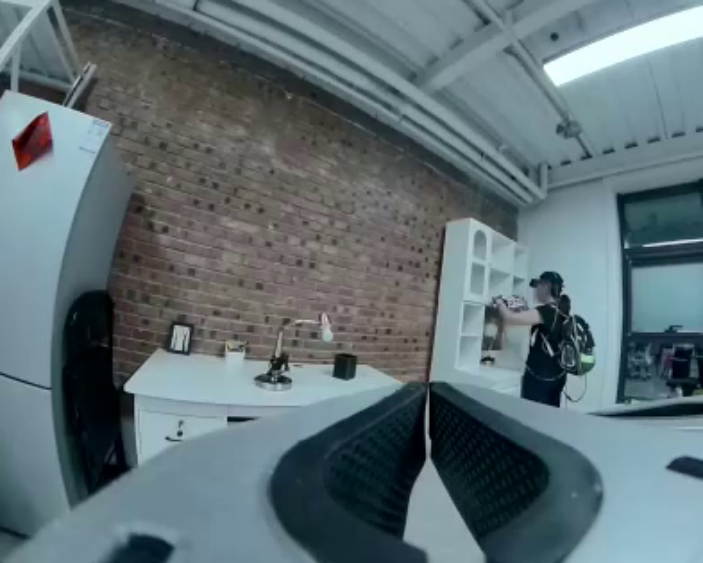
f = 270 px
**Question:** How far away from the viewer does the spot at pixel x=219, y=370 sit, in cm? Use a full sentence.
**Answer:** Seen from the camera, the spot at pixel x=219, y=370 lies at a depth of 120.7 cm.

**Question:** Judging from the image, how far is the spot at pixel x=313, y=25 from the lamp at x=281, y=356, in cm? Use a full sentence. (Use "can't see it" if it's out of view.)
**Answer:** The spot at pixel x=313, y=25 and the lamp at x=281, y=356 are 169.7 cm apart.

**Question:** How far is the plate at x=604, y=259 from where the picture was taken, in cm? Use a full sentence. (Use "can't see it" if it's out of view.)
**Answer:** can't see it

